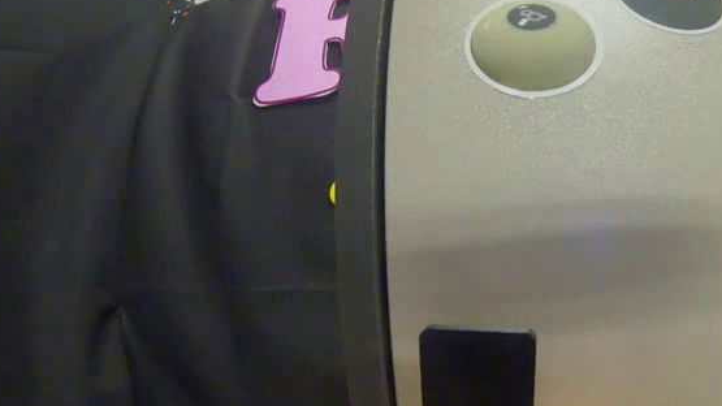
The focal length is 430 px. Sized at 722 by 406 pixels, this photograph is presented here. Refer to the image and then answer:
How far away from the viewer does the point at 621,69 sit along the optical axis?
11.2 cm

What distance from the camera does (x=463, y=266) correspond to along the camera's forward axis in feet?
0.416

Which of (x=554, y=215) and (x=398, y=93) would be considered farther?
(x=398, y=93)

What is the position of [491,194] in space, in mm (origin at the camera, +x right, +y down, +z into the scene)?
(40, -4, 126)

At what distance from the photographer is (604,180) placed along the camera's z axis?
11.1 centimetres

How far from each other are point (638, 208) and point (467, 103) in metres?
0.067

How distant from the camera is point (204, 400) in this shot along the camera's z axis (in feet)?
2.045

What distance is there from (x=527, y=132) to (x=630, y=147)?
0.033 metres

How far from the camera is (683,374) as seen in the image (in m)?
0.091

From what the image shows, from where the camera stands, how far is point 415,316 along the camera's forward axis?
132 mm

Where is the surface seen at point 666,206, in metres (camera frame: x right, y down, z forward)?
(0.091, -0.003, 0.102)

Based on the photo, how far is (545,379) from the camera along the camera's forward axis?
0.111m

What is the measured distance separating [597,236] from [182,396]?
0.752m

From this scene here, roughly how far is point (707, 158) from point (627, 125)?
0.095 feet

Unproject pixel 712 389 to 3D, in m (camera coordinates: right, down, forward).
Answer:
(0.112, 0.065, 0.085)

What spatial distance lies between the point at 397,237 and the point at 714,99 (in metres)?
0.121

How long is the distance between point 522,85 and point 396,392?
5.03 inches

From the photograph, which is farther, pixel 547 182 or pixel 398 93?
pixel 398 93

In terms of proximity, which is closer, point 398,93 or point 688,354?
point 688,354

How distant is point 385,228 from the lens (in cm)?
14.0

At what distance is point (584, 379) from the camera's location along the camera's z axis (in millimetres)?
105
